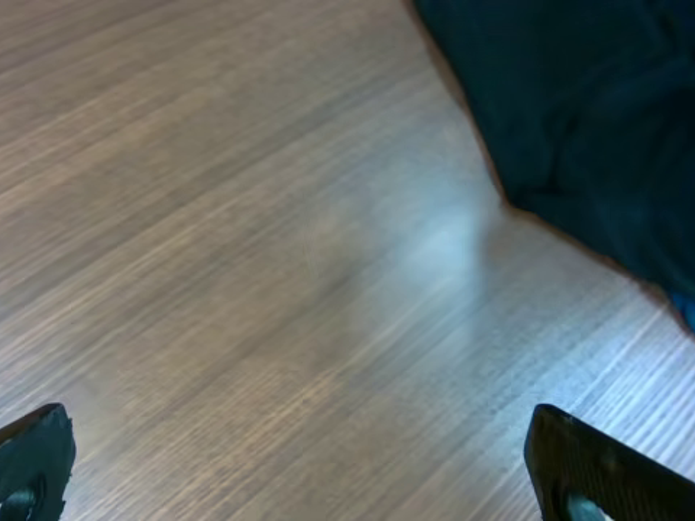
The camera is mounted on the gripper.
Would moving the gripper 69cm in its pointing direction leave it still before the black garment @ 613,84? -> Nope
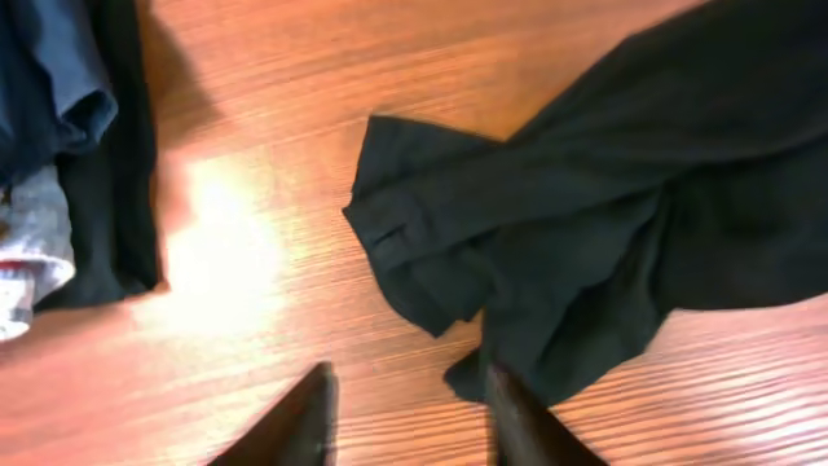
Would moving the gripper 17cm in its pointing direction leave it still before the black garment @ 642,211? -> Yep
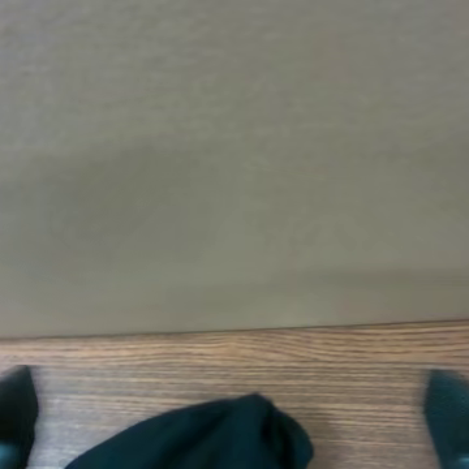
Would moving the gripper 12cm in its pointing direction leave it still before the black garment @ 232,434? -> Nope
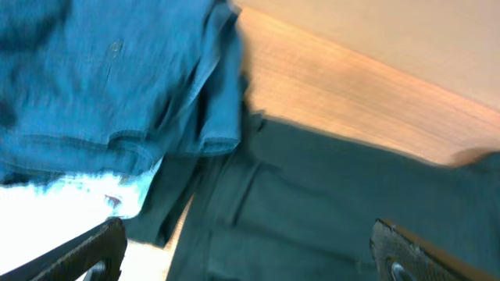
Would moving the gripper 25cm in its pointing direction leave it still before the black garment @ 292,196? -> Nope
